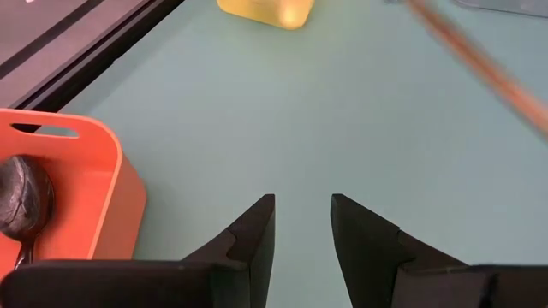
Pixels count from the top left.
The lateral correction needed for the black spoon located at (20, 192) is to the left.
